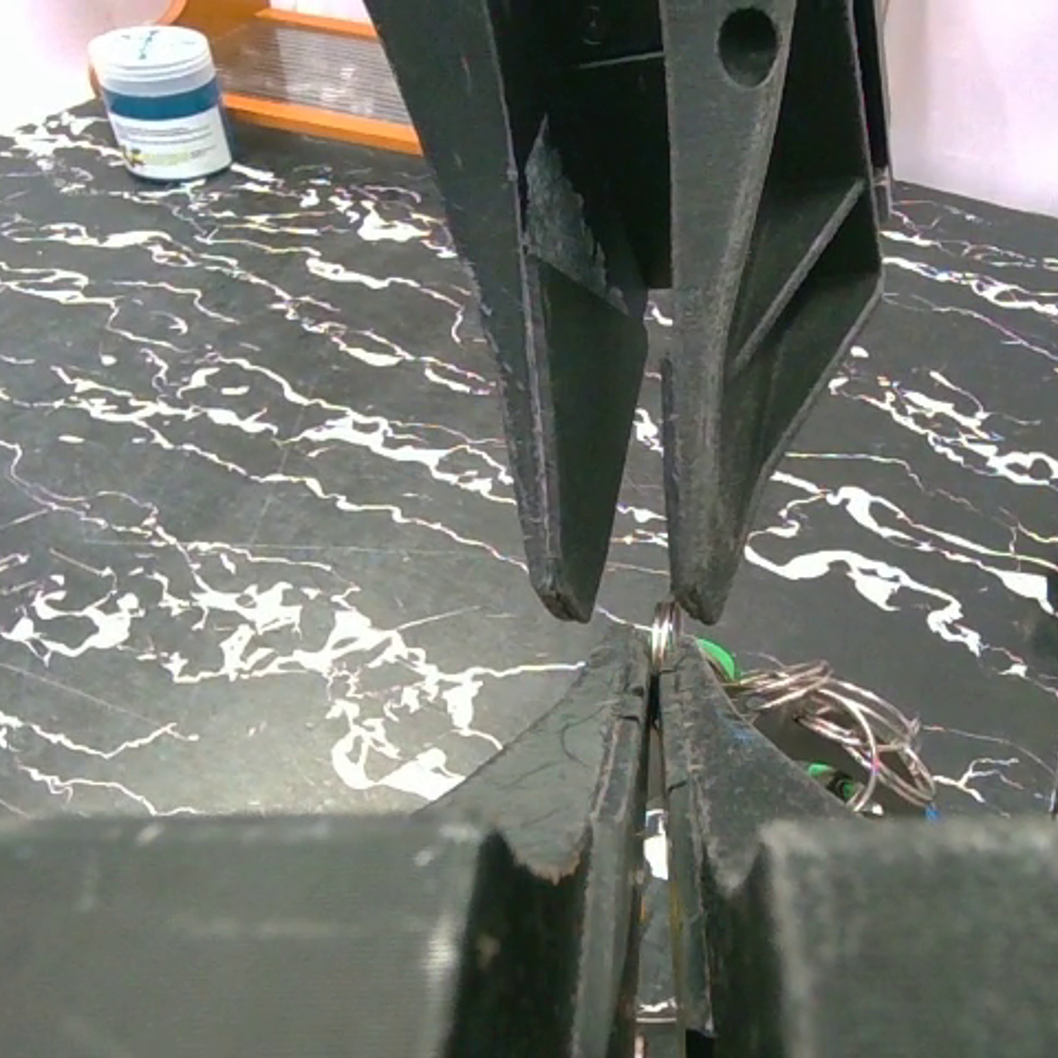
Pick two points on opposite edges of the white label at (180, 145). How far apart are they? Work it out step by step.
Physical size ≈ 5.7 cm
Edges: (124, 149), (225, 142)
Size in pixels = √((225 − 124)² + (149 − 142)²) = 101 px
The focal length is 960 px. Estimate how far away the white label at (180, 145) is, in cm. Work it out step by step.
Depth = focal length × physical size ÷ size in pixels = 960 × 5.7 ÷ 101 = 54.2 cm
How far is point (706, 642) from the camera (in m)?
0.34
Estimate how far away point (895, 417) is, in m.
0.45
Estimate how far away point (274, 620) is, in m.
0.34
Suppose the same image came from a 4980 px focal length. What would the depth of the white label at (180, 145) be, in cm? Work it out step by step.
Depth = focal length × physical size ÷ size in pixels = 4980 × 5.7 ÷ 101 = 281.0 cm
